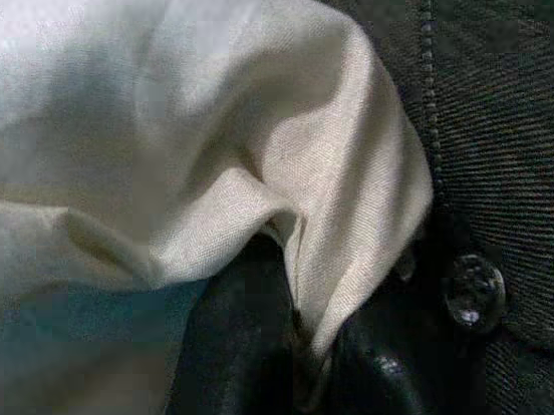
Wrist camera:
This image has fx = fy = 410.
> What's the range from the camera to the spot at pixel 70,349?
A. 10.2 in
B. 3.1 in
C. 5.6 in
B
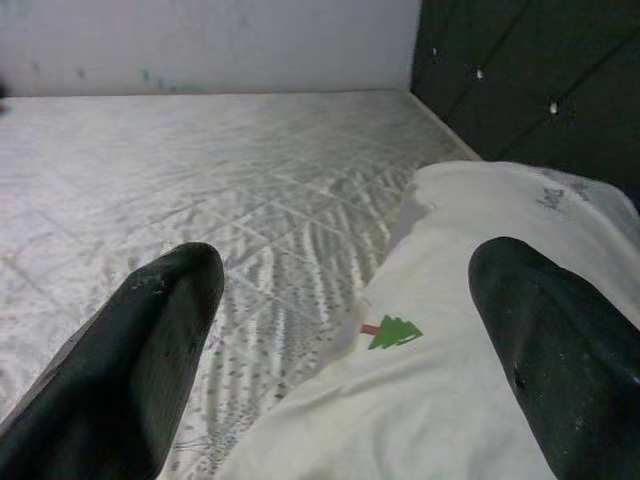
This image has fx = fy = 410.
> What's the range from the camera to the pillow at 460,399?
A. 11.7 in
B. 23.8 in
A
